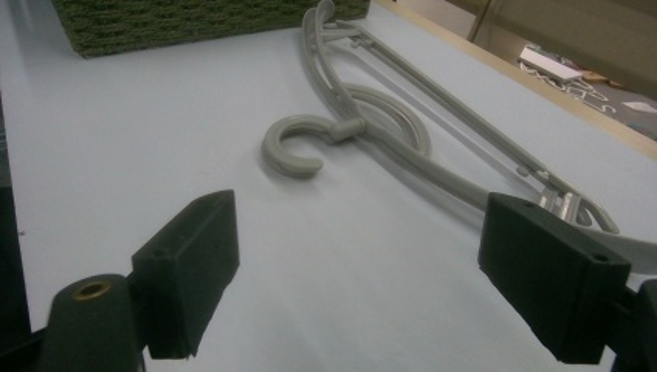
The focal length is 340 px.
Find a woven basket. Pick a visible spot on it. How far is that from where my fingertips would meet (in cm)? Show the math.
Where the fingertips would meet: at (354, 205), depth: about 11.2 cm
Woven basket: at (110, 27), depth: about 32.8 cm
Forward = object depth - fingertip depth = 32.8 - 11.2 = 21.6 cm
Right of the fingertips: about -22.2 cm
Down from the fingertips: about -16.3 cm
Total distance = sqrt(forward^2 + right^2 + down^2) = sqrt(21.6^2 + (-22.2)^2 + (-16.3)^2) = 35.0 cm
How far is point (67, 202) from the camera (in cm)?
21.6
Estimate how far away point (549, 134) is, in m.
0.34
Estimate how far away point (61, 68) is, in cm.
31.6
